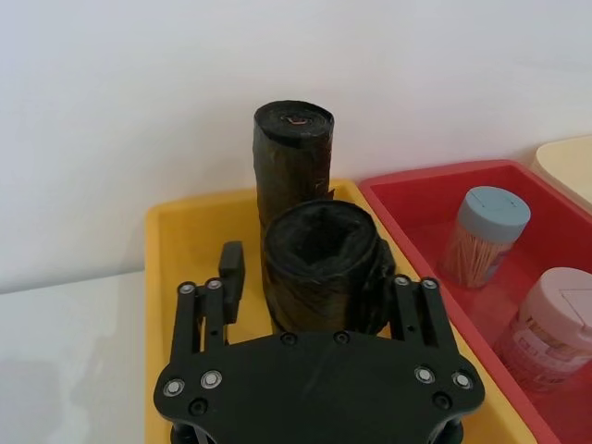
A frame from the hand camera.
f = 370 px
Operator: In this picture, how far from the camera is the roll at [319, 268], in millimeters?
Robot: 149 millimeters, roughly.
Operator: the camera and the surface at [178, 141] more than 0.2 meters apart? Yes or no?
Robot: Yes
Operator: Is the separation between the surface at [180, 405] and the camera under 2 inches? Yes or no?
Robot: No
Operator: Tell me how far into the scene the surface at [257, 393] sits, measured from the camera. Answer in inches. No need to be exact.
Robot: 4 inches from the camera.
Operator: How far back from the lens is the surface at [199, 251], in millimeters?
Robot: Somewhere near 344 millimeters.
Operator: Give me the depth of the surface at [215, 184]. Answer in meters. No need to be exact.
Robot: 0.33 meters, roughly.
